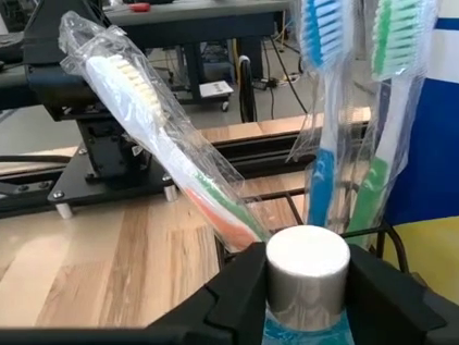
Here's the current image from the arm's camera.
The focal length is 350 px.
how far r the fingers from the blue silver-capped bottle near (306, 285) -> 0.021 meters.
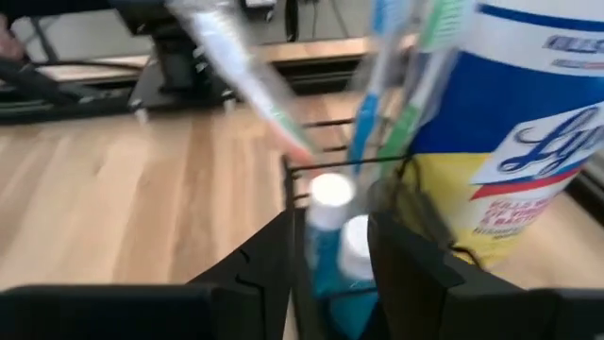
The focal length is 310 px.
how far r the fingers from the tub near (528, 142) -> 0.108 meters.
